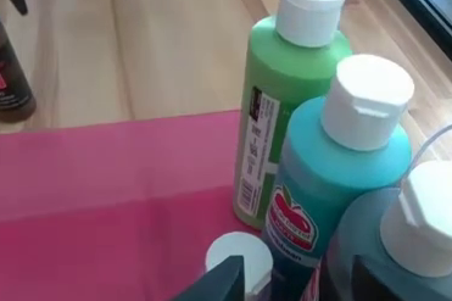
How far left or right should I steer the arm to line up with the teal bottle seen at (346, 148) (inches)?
Right by 0.7 in.
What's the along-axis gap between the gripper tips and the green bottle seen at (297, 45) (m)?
0.087 m.
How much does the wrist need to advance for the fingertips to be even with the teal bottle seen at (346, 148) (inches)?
1.7 in.
